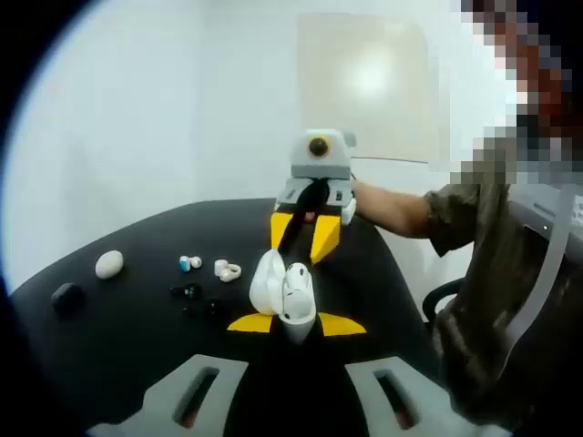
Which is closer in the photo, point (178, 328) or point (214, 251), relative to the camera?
point (178, 328)

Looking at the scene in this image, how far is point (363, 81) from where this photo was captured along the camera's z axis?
0.531 metres

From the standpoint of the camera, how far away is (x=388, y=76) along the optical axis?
19.69 inches

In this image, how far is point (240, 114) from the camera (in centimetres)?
64.1

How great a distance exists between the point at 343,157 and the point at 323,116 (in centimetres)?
49.9

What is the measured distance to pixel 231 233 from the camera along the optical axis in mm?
323

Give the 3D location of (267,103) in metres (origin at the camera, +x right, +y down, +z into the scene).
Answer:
(-0.114, -0.458, 0.616)

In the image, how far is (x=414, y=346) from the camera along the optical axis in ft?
0.295

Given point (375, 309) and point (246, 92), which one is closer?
point (375, 309)

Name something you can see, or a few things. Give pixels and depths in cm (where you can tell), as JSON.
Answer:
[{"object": "white charging case", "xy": [281, 290], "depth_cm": 10.5}, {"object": "black table", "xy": [137, 355]}, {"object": "white earphone", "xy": [229, 269], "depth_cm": 18.5}, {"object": "blue-and-white earphone", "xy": [189, 263], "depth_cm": 19.8}, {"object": "black case", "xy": [66, 296]}, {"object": "closed white oval case", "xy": [109, 264]}]

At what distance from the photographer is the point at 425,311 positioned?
0.352 metres

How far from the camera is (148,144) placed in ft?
1.561

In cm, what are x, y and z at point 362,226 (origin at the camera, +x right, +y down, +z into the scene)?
(11.9, 0.3, 34.2)

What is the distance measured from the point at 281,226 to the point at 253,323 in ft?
0.324

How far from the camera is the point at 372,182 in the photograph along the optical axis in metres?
0.650

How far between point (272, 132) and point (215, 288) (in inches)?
24.80

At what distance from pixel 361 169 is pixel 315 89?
0.344 metres

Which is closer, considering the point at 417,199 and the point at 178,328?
the point at 178,328
